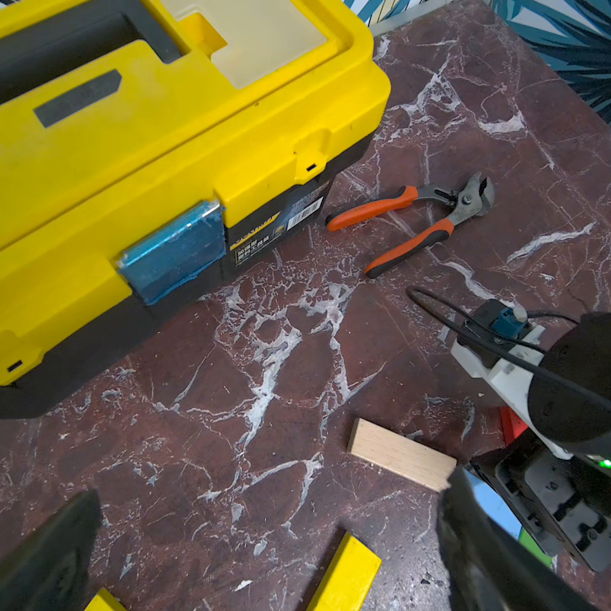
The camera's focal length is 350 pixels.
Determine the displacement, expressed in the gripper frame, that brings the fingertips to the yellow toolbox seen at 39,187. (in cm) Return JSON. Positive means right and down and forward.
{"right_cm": -11, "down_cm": -6, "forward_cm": 11}
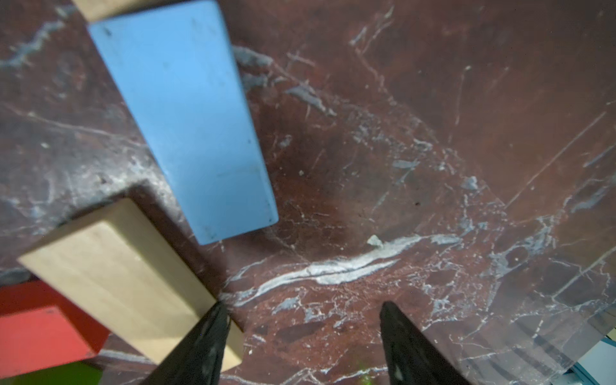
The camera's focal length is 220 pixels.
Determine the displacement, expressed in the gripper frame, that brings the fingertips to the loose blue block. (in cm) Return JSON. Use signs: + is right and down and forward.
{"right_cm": -3, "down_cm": -8, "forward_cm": 0}
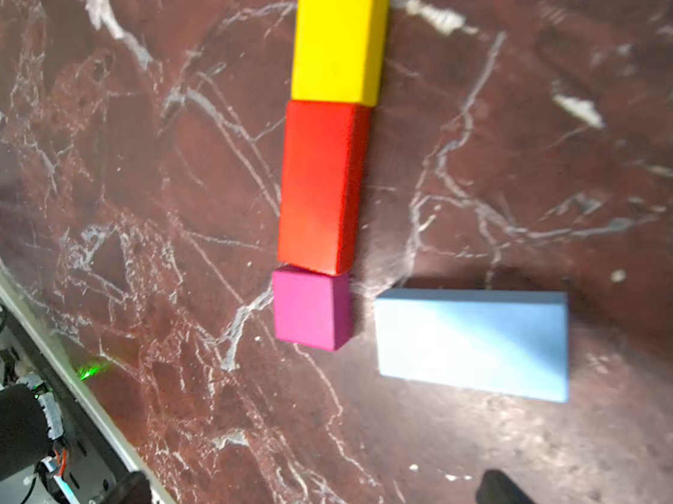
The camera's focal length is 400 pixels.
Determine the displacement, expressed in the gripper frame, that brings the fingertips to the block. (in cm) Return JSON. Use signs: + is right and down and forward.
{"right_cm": 5, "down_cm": -1, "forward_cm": 4}
